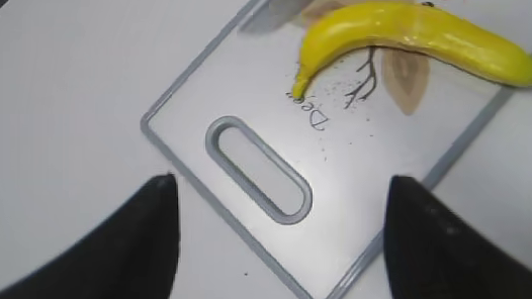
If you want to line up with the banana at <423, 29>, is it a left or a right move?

Right

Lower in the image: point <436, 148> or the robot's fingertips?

The robot's fingertips

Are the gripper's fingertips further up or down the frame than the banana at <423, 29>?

Down

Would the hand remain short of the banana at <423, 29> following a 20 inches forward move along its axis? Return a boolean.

False

